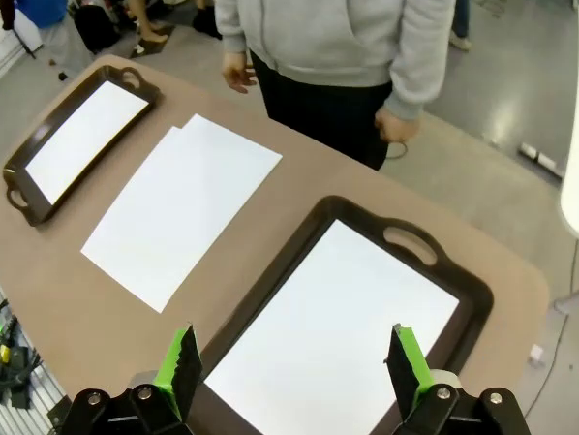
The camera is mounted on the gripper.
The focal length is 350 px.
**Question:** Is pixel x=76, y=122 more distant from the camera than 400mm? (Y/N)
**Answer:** Y

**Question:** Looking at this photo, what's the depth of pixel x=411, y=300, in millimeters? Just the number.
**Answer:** 444

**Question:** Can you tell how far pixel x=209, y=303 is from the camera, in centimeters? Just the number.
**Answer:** 48.0

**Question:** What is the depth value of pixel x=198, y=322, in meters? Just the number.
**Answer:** 0.469

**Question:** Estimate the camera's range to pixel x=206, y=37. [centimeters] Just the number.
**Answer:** 222.0

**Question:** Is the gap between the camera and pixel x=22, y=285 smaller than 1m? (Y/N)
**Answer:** Y

